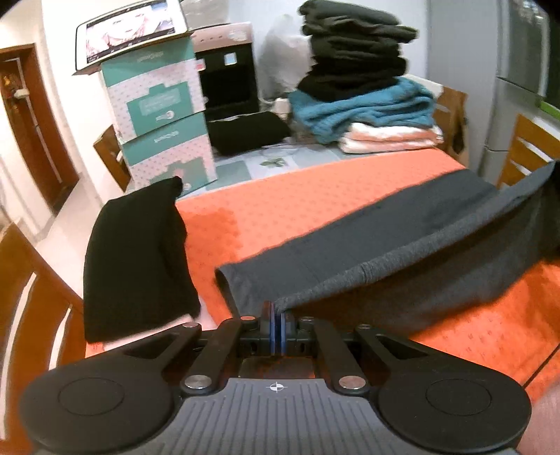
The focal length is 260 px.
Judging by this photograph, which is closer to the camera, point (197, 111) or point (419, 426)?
point (419, 426)

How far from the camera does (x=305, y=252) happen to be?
0.339 metres

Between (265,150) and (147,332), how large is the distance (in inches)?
19.86

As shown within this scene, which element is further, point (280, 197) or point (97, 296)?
point (280, 197)

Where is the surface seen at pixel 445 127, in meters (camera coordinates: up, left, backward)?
(0.514, -0.739, -0.886)

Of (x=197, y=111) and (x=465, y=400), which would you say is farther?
(x=197, y=111)

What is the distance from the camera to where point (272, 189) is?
483 mm

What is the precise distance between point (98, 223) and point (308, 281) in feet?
0.975

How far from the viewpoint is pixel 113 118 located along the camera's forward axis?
0.334 m

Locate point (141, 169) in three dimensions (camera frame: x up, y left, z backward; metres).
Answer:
(0.137, 0.242, -0.417)

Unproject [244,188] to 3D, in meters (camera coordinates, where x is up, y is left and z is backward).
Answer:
(0.110, 0.060, -0.495)

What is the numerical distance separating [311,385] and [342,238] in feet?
1.019

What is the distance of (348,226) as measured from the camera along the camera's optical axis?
0.374 metres

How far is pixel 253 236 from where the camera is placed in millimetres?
393

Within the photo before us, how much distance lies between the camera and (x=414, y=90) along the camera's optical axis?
45.5 cm

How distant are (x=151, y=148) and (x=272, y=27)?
0.769m

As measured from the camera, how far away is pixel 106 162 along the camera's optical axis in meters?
0.581

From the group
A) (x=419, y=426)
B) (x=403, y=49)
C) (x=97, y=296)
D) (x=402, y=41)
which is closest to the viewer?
(x=419, y=426)

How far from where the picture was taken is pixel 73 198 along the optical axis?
93.16 inches

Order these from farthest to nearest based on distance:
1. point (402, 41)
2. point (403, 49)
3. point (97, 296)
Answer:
point (403, 49), point (402, 41), point (97, 296)

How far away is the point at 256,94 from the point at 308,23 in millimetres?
434

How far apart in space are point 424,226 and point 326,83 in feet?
1.247

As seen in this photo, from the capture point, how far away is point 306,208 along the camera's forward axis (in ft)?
1.411
